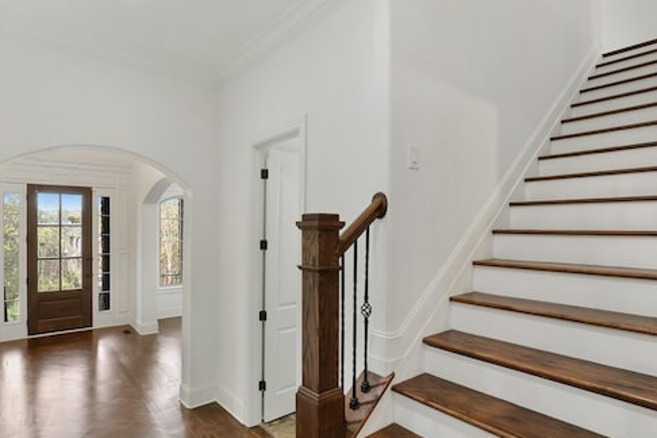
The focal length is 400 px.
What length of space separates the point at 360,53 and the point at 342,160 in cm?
60

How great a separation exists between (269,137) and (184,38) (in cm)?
97

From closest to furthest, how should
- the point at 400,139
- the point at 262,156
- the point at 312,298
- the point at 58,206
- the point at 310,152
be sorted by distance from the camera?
the point at 312,298 → the point at 400,139 → the point at 310,152 → the point at 262,156 → the point at 58,206

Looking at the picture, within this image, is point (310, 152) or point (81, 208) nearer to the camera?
point (310, 152)

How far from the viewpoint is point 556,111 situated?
3214mm

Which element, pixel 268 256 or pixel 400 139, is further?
pixel 268 256

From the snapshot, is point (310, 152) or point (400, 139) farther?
point (310, 152)

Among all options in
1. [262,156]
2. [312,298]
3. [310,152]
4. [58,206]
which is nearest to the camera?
[312,298]

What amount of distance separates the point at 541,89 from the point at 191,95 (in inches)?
116

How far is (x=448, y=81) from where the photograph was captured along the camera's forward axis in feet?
7.46

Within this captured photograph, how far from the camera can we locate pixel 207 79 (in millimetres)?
3729

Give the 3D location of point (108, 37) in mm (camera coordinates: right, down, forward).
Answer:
(-1631, -1346, 3026)

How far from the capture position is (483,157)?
98.3 inches

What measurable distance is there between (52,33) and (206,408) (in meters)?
3.25

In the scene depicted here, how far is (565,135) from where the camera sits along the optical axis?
10.0 ft

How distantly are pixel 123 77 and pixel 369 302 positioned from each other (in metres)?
2.81

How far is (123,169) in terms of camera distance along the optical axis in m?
6.79

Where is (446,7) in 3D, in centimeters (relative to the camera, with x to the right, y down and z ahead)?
(66, -118, 228)

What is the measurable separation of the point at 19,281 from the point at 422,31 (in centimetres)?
667

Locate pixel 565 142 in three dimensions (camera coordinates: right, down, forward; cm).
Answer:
(178, -57, 303)

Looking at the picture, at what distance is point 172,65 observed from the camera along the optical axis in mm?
3478

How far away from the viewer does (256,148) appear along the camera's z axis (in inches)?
130

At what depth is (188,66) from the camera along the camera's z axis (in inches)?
139
